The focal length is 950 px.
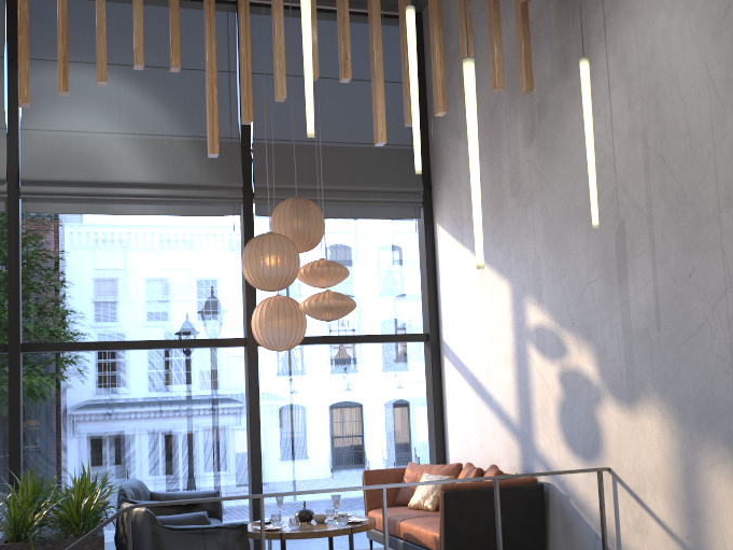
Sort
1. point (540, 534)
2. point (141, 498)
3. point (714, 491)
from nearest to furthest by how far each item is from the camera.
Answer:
point (714, 491) < point (540, 534) < point (141, 498)

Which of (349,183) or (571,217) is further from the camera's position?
(349,183)

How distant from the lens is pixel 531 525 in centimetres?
712

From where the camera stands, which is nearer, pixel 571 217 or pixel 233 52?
pixel 571 217

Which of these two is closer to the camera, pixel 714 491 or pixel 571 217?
pixel 714 491

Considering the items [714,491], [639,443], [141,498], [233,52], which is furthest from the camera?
[233,52]

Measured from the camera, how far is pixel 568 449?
6904 millimetres

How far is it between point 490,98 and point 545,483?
331 centimetres

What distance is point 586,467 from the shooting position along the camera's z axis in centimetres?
666

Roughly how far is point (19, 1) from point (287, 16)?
383 centimetres

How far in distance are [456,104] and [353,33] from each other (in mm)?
1463

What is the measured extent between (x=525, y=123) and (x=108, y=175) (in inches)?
150

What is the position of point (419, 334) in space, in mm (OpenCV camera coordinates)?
(528, 591, 9490)

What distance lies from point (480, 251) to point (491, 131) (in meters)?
3.99

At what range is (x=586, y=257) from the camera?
6662mm

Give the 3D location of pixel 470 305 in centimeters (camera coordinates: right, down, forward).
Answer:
(96, 28, 870)

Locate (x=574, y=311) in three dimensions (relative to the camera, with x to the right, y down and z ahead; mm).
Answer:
(1500, 264, 6828)

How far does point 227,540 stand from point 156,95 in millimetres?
4412

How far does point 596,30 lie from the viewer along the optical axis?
21.4 feet

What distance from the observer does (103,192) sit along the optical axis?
877 cm

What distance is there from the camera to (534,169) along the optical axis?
293 inches

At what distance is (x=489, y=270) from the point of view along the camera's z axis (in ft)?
27.2

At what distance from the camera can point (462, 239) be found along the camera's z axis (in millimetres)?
8902
